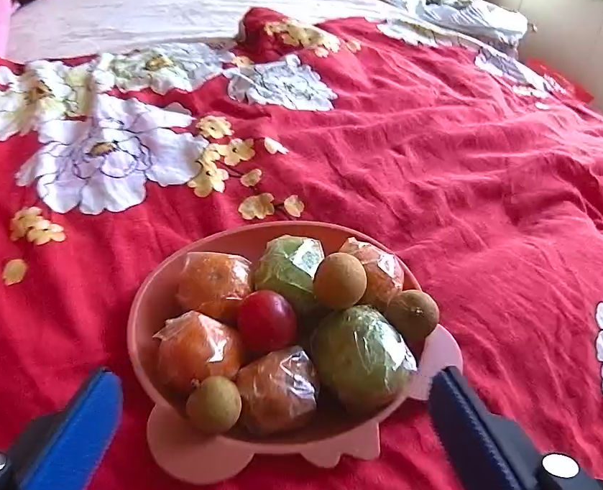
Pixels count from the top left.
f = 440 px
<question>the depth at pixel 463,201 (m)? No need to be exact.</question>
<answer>The camera is 0.31 meters from pixel 463,201.</answer>
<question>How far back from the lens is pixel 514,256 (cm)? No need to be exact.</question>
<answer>28 centimeters from the camera.</answer>
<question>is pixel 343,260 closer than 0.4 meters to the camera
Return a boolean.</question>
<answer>True</answer>
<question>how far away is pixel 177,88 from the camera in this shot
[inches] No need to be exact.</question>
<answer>Estimated at 15 inches.</answer>
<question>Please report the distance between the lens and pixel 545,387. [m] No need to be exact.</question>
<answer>Pixel 545,387 sits about 0.21 meters away.</answer>
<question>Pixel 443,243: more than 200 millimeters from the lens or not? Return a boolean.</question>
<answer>True</answer>
